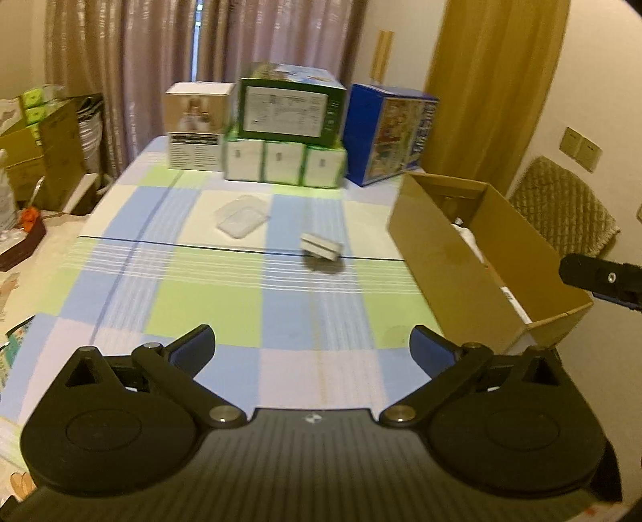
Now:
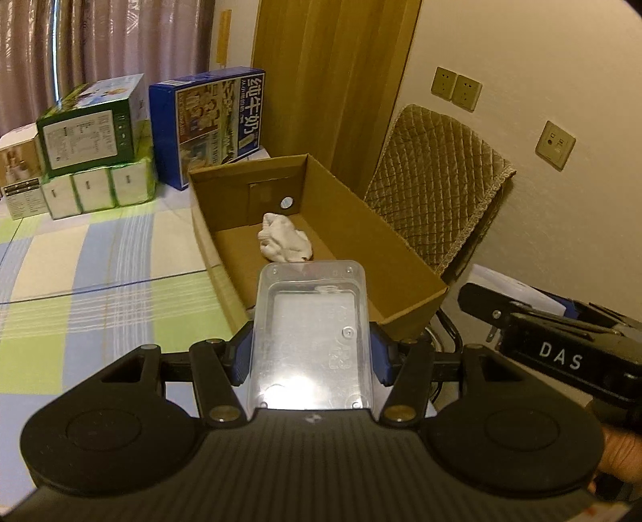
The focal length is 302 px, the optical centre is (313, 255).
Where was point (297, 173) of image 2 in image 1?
[477, 197]
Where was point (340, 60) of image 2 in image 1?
[492, 104]
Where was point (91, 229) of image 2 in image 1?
[276, 199]
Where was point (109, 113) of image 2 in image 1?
[324, 96]
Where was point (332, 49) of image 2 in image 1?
[487, 93]
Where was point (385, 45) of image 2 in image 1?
[527, 98]
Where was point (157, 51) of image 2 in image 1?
[303, 52]
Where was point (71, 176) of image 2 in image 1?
[264, 142]
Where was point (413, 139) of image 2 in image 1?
[541, 187]
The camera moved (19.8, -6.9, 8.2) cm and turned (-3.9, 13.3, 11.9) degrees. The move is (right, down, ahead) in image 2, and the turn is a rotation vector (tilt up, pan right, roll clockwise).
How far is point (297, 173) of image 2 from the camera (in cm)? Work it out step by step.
Same point in image 1: (477, 197)
Lens distortion: too large to triangulate
Depth by eye ≈ 52.0 cm
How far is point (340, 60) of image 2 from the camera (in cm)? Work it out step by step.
Same point in image 1: (492, 104)
Lens distortion: too large to triangulate
Depth by eye ≈ 73.3 cm
